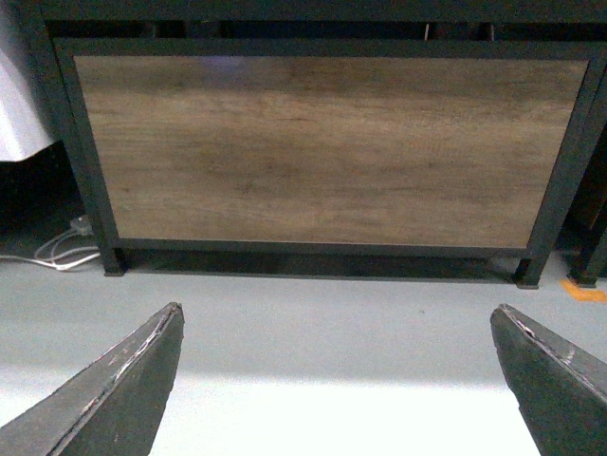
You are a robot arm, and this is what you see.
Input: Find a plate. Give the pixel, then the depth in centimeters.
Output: I'd need a view that shows the plate, and this one doesn't.
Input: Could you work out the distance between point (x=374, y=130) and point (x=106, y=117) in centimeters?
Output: Approximately 52.8 centimeters
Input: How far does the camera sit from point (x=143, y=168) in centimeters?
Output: Approximately 79.6 centimeters
